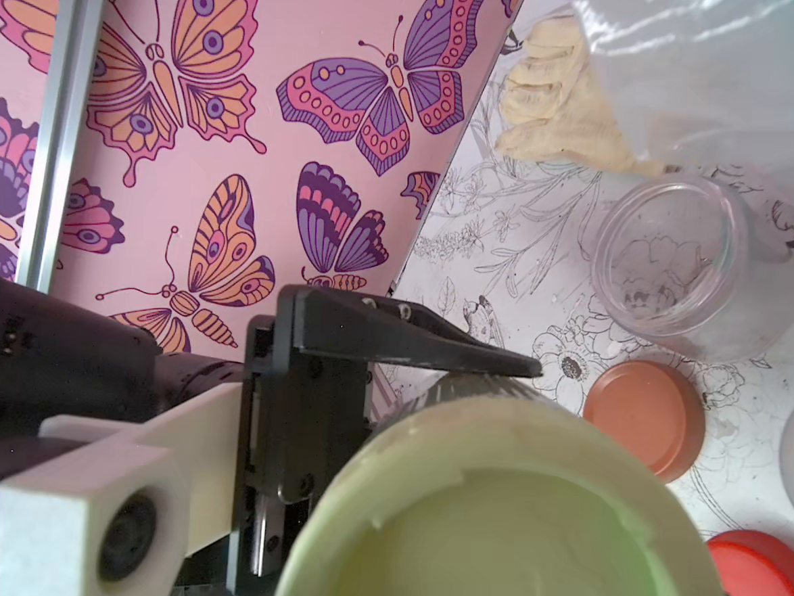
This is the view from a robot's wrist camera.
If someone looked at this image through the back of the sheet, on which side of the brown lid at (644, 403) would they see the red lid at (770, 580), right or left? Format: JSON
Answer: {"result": "left"}
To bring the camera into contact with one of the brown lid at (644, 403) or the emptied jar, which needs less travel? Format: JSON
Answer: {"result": "the emptied jar"}
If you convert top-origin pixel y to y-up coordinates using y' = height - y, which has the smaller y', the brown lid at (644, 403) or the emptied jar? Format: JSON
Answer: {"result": "the brown lid"}
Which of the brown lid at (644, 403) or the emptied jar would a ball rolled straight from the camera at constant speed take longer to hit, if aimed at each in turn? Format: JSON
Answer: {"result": "the brown lid"}
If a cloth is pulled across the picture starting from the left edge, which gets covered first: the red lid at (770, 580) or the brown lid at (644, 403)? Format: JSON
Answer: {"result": "the brown lid"}
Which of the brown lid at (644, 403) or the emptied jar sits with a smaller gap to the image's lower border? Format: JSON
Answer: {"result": "the brown lid"}
